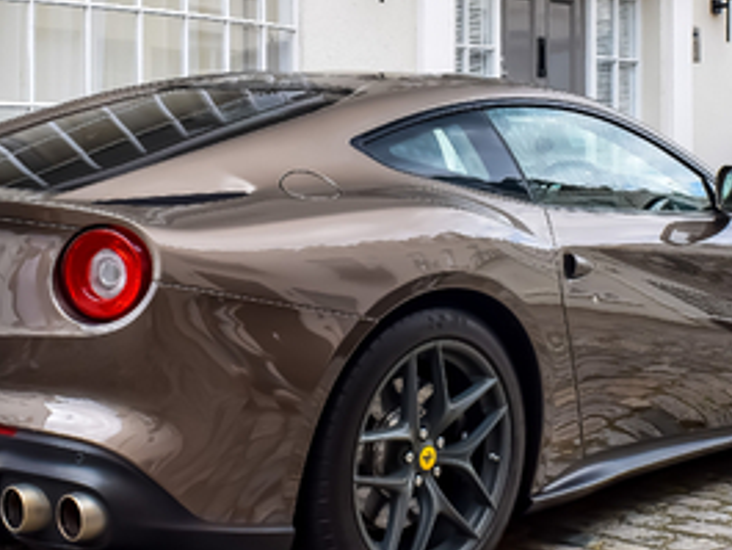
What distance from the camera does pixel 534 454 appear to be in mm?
3826

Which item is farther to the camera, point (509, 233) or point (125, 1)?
point (125, 1)

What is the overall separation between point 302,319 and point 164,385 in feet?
1.15

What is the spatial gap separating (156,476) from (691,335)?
1925 millimetres

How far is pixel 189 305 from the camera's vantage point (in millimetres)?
3047

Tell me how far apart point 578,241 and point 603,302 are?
19cm

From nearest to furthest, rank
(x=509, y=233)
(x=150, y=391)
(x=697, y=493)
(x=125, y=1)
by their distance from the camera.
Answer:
(x=150, y=391)
(x=509, y=233)
(x=697, y=493)
(x=125, y=1)

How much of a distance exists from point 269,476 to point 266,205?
616 millimetres

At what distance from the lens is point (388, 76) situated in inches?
163

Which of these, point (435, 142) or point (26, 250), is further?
point (435, 142)

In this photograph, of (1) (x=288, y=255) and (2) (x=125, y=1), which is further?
(2) (x=125, y=1)

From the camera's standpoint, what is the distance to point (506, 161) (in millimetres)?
3960

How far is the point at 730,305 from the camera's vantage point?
175 inches

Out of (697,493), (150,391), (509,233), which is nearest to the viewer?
(150,391)

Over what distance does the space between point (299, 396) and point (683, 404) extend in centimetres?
158

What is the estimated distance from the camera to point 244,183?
3335 mm

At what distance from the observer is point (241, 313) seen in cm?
311

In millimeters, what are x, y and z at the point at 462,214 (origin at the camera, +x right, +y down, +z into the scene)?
(250, -157, 3641)

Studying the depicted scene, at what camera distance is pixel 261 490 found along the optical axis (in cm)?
315

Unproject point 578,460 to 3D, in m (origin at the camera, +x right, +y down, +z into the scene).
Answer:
(0.59, 0.51, 3.93)

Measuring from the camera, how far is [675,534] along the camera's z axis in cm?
424

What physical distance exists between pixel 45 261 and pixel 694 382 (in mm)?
2131

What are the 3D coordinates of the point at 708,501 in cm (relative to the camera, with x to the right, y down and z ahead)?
(112, 74, 462)
